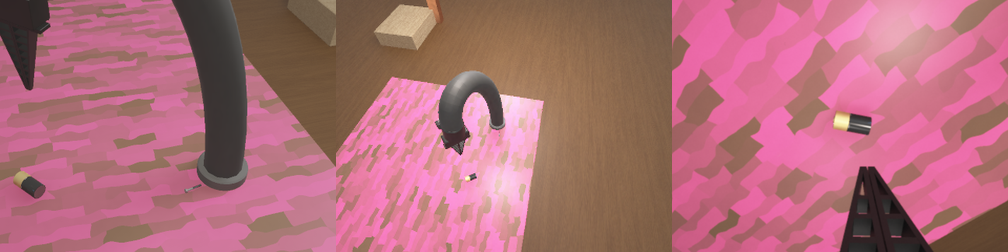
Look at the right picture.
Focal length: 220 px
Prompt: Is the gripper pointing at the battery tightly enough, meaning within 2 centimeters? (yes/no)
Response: No.

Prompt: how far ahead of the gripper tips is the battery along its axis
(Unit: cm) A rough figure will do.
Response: 16 centimeters.

